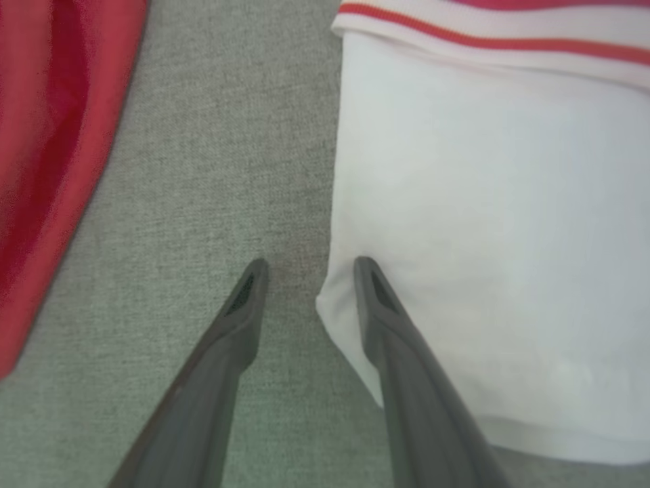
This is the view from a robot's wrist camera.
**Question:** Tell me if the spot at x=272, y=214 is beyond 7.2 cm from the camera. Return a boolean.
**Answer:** True

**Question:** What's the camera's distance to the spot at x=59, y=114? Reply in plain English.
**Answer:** The depth is 11.0 cm.

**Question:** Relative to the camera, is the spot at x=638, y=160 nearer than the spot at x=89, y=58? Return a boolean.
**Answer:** True

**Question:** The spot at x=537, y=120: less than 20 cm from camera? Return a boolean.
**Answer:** True

